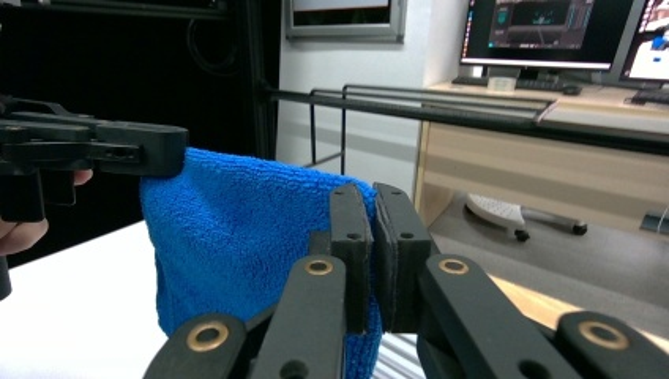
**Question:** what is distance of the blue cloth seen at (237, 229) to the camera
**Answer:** 6.2 inches.

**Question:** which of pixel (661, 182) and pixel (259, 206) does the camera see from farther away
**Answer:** Pixel (661, 182).

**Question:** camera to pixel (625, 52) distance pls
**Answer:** 52.4 inches.

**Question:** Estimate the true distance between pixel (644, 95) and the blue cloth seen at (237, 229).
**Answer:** 61.2 inches.

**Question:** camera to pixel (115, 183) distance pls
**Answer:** 57.7 inches.

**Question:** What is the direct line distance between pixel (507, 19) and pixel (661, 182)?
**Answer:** 35.8 inches.

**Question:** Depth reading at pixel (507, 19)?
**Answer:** 60.6 inches.

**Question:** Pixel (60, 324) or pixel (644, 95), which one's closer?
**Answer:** Pixel (60, 324).

